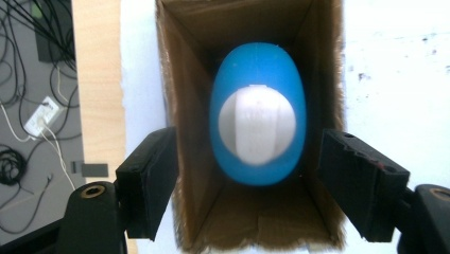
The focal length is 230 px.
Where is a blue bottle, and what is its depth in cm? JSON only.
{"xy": [258, 66], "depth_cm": 12.2}
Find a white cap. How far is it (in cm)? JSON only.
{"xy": [257, 131], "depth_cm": 10.0}
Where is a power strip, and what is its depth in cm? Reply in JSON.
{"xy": [40, 120], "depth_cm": 113.7}
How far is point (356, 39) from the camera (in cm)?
26.6
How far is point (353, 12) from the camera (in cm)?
26.5
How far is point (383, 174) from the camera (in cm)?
6.4
